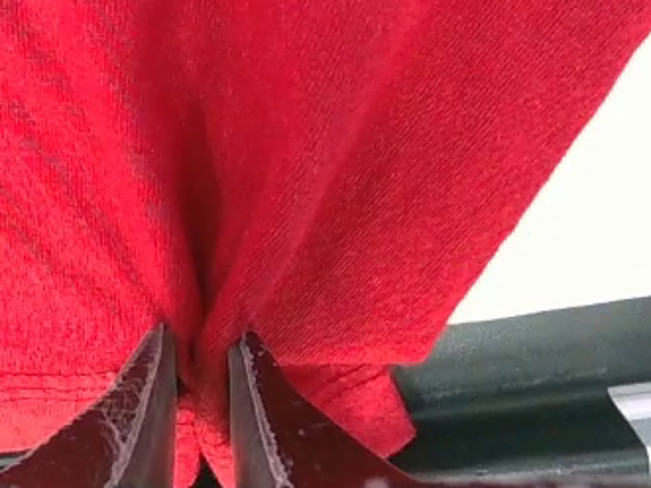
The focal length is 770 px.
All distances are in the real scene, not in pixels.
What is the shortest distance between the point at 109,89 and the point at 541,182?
0.240 ft

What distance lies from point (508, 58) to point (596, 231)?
37mm

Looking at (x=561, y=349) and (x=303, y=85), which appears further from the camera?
(x=561, y=349)

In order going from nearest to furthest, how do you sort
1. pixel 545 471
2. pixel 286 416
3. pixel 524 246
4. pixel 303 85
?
pixel 286 416 < pixel 303 85 < pixel 524 246 < pixel 545 471

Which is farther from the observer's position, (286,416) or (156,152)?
(156,152)

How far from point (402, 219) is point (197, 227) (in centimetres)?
3.6

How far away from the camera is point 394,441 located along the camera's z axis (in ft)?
0.531

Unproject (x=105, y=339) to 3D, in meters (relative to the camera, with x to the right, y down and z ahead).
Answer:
(-0.042, 0.018, 0.143)

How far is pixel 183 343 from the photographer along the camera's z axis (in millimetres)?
144

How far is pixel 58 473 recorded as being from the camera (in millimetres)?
77

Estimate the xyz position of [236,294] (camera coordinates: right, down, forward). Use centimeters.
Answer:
(-1.6, 0.9, 13.8)

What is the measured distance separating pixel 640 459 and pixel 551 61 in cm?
9.0

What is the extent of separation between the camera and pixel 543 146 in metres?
0.130

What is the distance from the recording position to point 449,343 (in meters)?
0.153

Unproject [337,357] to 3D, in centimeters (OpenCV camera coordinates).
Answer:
(0.2, 2.1, 14.7)

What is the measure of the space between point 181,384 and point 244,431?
0.174 ft

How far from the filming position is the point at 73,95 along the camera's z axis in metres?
0.122

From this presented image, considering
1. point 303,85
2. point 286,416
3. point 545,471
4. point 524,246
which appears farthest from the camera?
point 545,471

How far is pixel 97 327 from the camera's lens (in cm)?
14.2

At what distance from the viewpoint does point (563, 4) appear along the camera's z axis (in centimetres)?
11.9

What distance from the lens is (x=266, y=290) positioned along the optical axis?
13.8 cm

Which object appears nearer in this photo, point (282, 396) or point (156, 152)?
point (282, 396)

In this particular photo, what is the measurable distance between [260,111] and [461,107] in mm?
32
